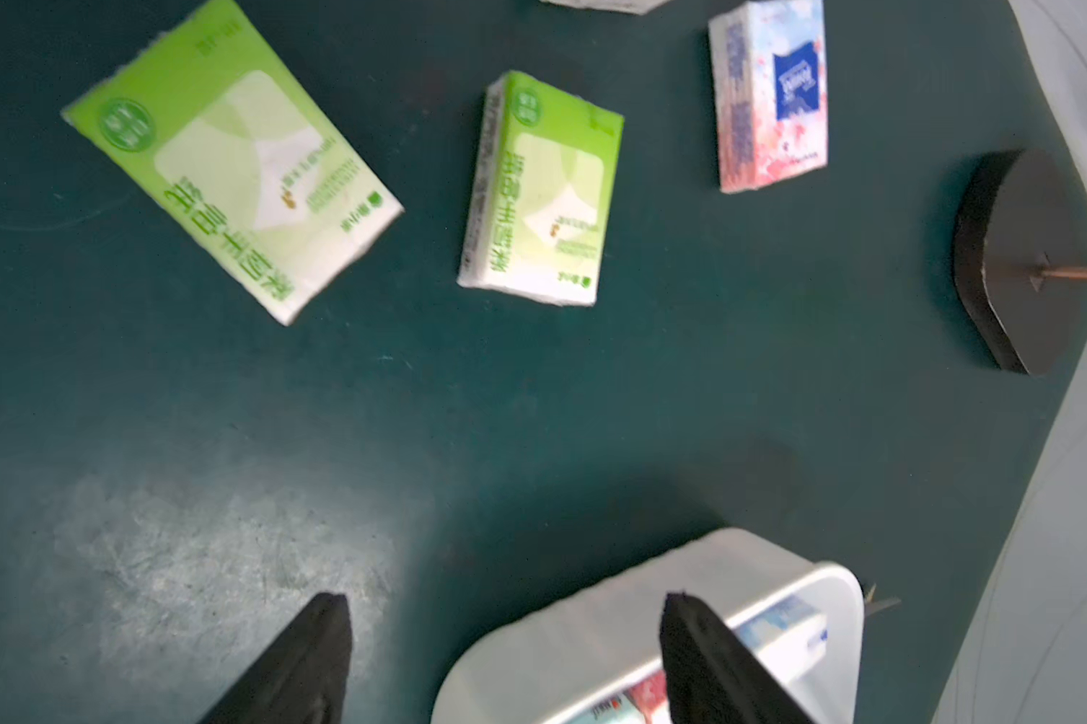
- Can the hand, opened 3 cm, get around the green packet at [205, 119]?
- No
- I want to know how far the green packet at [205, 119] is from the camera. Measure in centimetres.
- Approximately 13.1 cm
